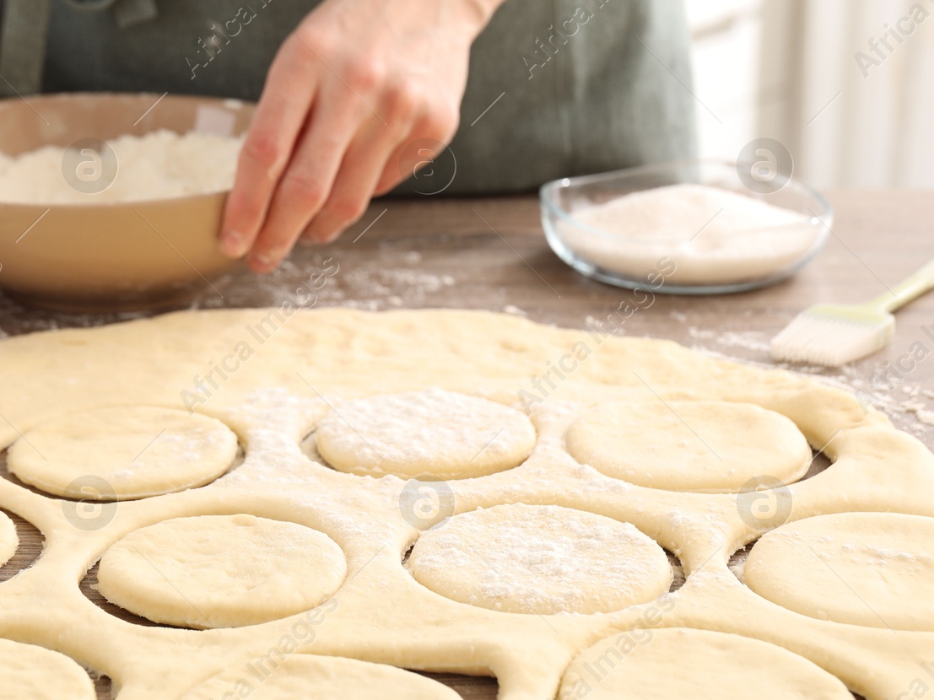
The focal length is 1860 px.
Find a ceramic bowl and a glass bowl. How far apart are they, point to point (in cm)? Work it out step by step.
Ceramic bowl: pixel (70, 231), depth ≈ 77.6 cm
Glass bowl: pixel (683, 247), depth ≈ 82.8 cm
Difference across the image ≈ 26.8 cm
Depth difference = 82.8 - 77.6 = 5.2 cm
Total distance = √(difference across the image² + depth difference²) = √(26.8² + 5.2²) = 27.3 cm
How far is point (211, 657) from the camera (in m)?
0.593
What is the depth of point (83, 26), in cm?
93.1
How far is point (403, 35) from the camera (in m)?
0.791
